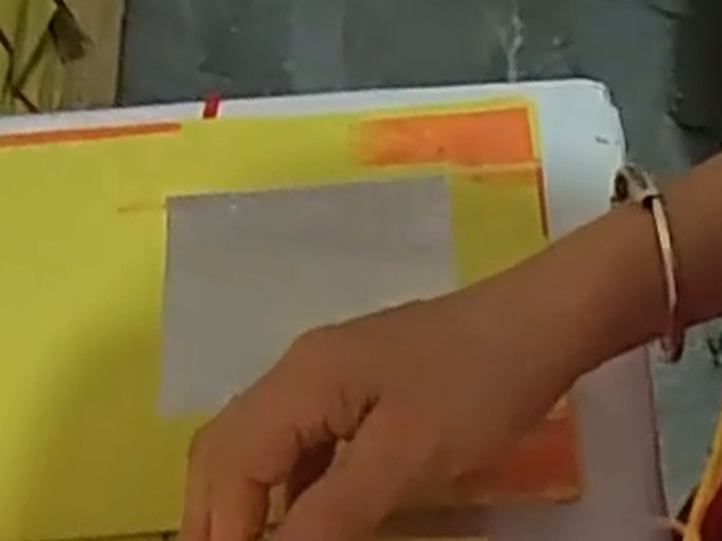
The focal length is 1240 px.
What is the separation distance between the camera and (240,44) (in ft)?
5.375

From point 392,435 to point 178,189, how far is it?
0.180 metres

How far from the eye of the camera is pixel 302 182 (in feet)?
1.543

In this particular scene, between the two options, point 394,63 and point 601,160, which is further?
point 394,63

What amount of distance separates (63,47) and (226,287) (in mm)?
1052

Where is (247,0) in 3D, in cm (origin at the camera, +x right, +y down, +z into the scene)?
(-15.1, -36.0, 165.0)

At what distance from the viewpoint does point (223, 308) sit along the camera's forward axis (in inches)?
17.89

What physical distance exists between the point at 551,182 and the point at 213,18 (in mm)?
1242

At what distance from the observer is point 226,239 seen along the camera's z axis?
1.529 ft

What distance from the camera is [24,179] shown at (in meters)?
0.481

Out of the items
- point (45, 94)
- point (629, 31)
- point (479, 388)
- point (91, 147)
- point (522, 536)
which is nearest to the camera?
point (479, 388)

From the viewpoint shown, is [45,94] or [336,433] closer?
[336,433]

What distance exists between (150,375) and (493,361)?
157 millimetres

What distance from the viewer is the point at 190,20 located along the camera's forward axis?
5.430ft

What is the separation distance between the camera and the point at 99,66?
1473mm

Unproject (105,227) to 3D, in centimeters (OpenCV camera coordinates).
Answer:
(-9.7, -1.6, 47.3)

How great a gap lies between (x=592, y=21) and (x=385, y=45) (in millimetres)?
276

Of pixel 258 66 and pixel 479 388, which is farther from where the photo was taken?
pixel 258 66

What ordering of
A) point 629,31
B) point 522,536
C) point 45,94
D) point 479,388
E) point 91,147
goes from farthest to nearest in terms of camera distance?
point 629,31 → point 45,94 → point 91,147 → point 522,536 → point 479,388

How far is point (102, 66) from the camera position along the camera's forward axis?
4.842 feet

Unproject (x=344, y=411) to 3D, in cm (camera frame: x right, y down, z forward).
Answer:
(-0.5, 3.8, 33.6)

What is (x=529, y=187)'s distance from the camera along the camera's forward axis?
0.463 metres
